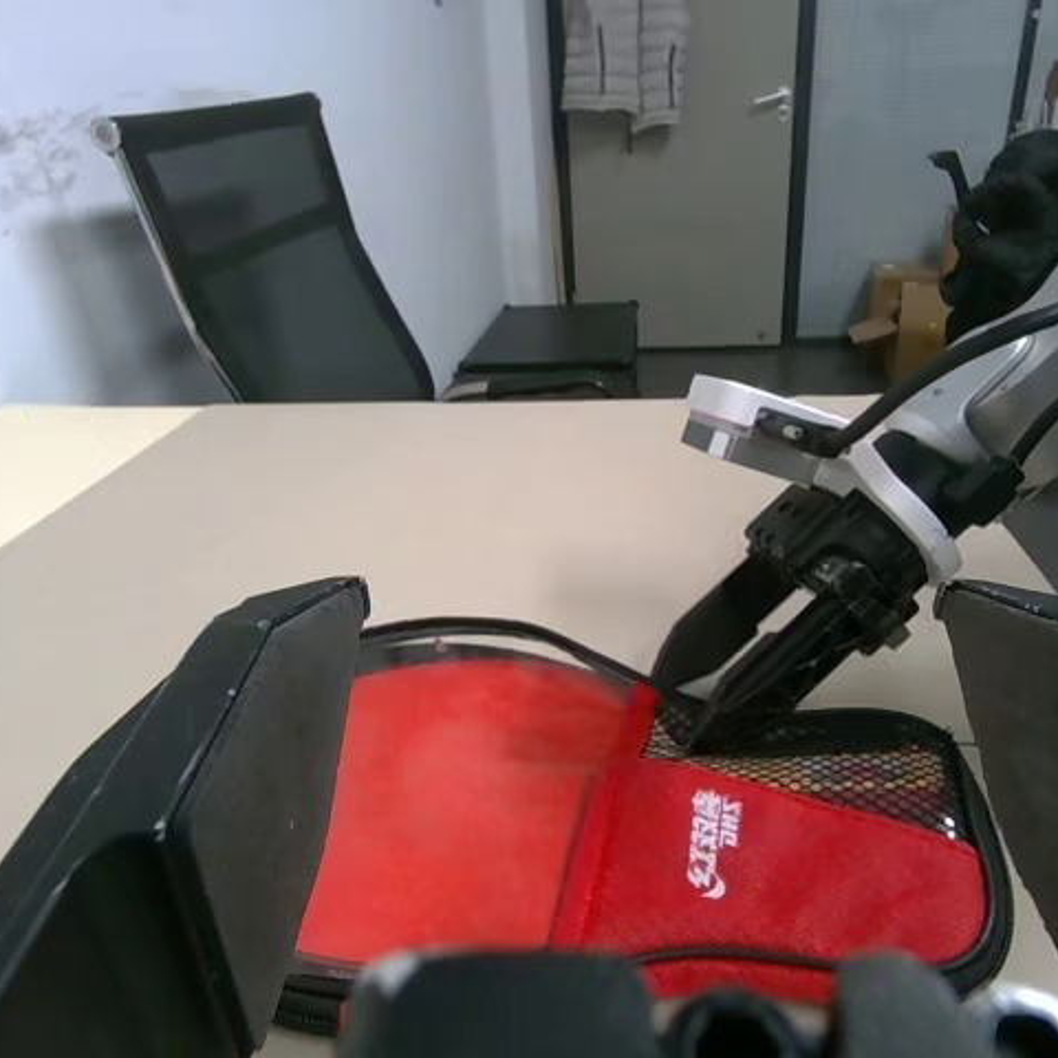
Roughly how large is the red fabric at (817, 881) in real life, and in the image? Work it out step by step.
Real size ≈ 12.8 cm
Edge pixels: (577, 847), (983, 905)
Apparent size = √((983 - 577)² + (905 - 847)²) = 410 px
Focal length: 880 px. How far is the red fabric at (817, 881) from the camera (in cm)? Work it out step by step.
Depth = focal length × real size / apparent size = 880 × 12.8 / 410 = 27.5 cm
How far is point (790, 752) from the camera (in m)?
0.32
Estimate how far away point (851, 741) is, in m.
0.32
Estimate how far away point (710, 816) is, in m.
0.29
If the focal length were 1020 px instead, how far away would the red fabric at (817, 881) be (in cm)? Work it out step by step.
Depth = focal length × real size / apparent size = 1020 × 12.8 / 410 = 31.8 cm
